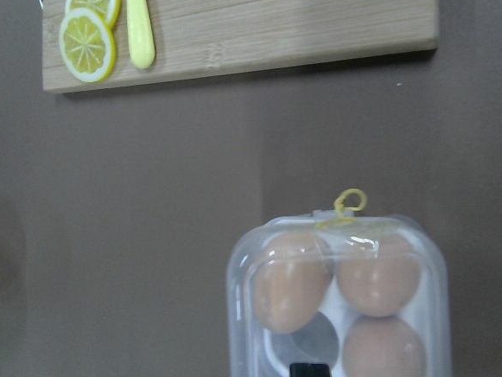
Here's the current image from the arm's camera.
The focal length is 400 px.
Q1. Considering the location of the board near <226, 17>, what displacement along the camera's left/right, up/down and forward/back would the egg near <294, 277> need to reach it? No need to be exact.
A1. left: 4 cm, up: 16 cm, forward: 7 cm

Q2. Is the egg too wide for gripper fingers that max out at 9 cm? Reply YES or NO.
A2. NO

